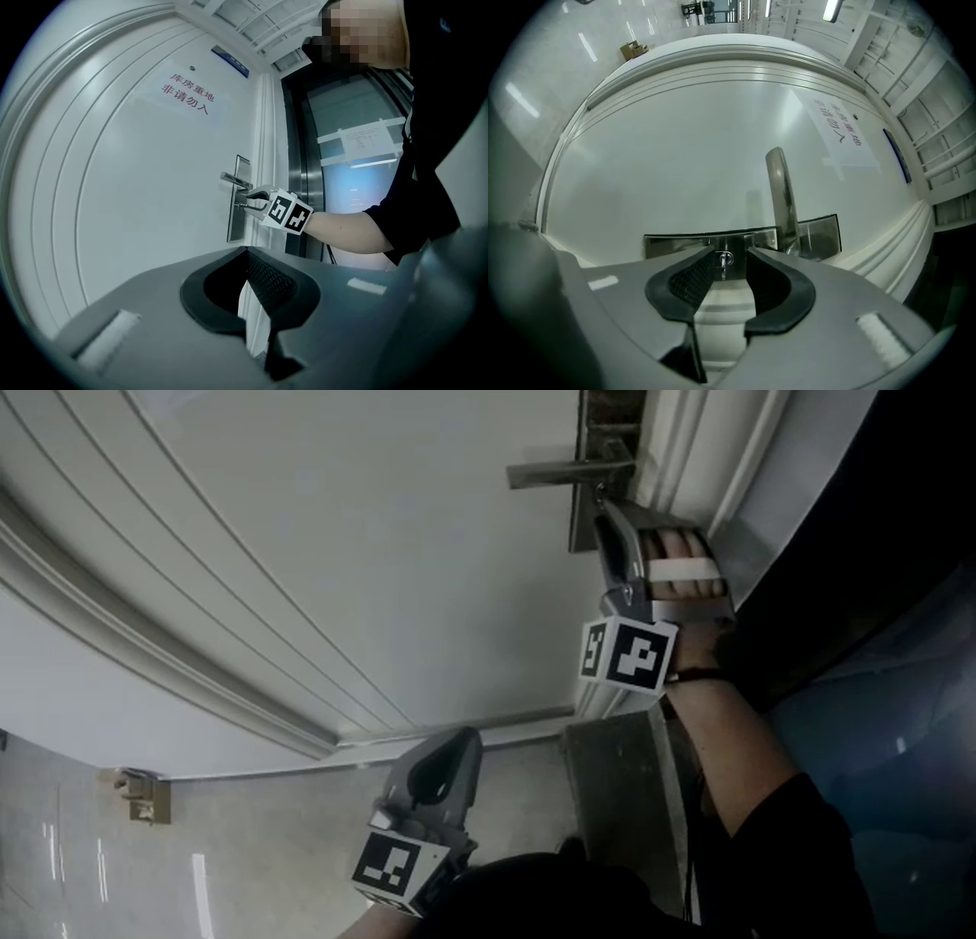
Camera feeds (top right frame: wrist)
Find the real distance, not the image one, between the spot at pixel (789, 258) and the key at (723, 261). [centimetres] The segment joining the spot at pixel (789, 258) and the key at (723, 261) has a length of 9.2 cm.
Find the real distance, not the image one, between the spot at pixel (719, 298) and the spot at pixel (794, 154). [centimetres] The segment joining the spot at pixel (719, 298) and the spot at pixel (794, 154) has a length of 26.3 cm.
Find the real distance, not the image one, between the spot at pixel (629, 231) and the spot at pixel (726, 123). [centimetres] The segment joining the spot at pixel (629, 231) and the spot at pixel (726, 123) has a length of 27.5 cm.
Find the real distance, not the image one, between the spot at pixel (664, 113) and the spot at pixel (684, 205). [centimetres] The segment joining the spot at pixel (664, 113) and the spot at pixel (684, 205) has a length of 25.1 cm.
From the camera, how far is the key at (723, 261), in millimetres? Along the camera's viewing axis, the key at (723, 261) is 138 mm out.
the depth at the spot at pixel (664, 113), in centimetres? In camera coordinates, the spot at pixel (664, 113) has a depth of 23.6 cm.
